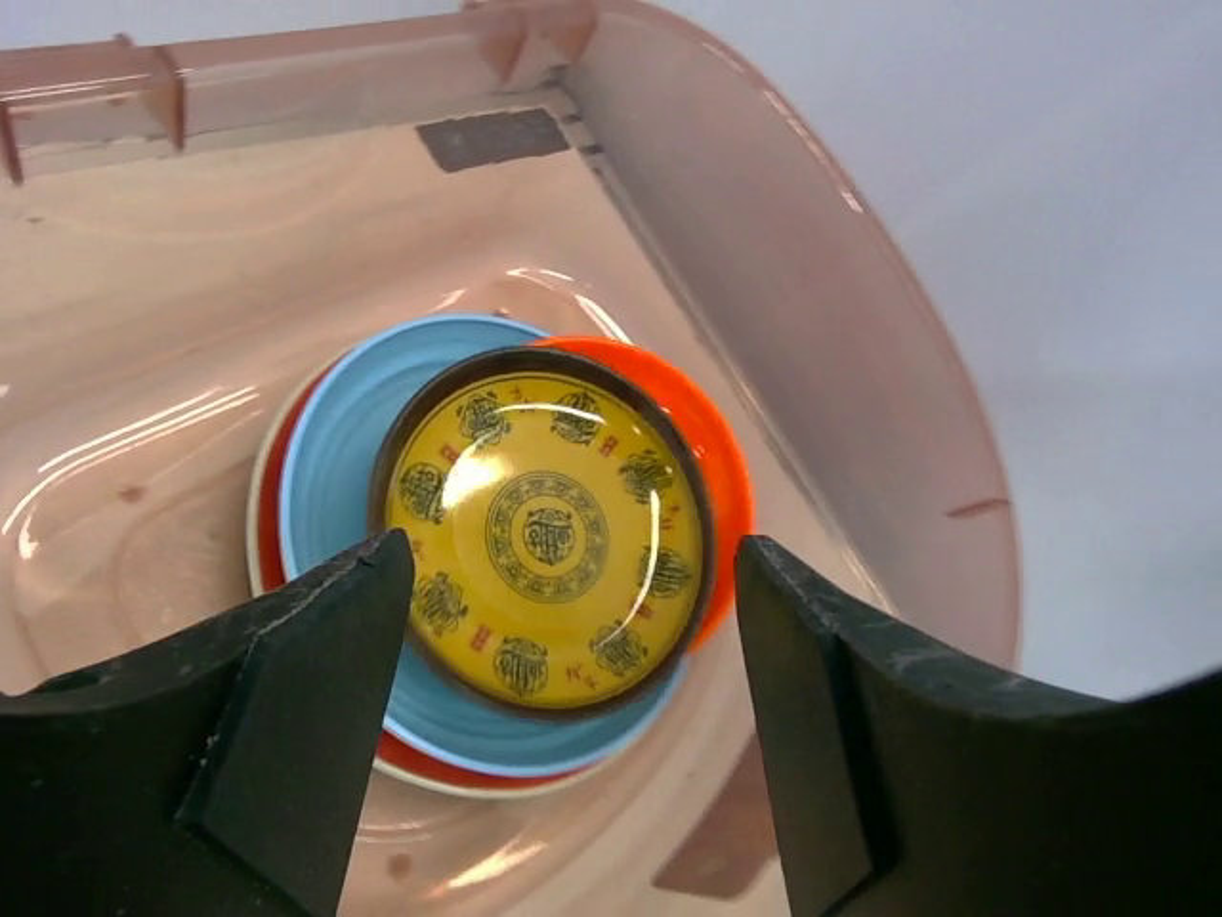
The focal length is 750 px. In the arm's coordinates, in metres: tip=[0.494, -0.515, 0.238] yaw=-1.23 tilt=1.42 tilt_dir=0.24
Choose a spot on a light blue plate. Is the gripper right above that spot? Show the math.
Light blue plate: at (354, 405)
Where the gripper would land: (318, 713)
Gap right in the image ≈ -0.021 m, ignoring height (the point only appears right of the landing spot because of the viewpoint)
Gap up in the image ≈ 0.106 m
Image right, in the arm's axes = (cos(yaw), sin(yaw)) = (cos(-1.23), sin(-1.23)) = (0.334, -0.942)
Image up, in the arm's axes = (-sin(yaw), cos(yaw)) = (0.942, 0.334)
Move = gap right × image right + gap up × image up = -0.021 × (0.334, -0.942) + 0.106 × (0.942, 0.334) = (0.093, 0.055) m
Target = tip + move = (0.494, -0.515) + (0.093, 0.055) = (0.587, -0.460) m
Length of the move = √(0.093² + 0.055²) = 0.108 m
Lined up (within 0.02 m)? 0.108 ≥ 0.02, so no
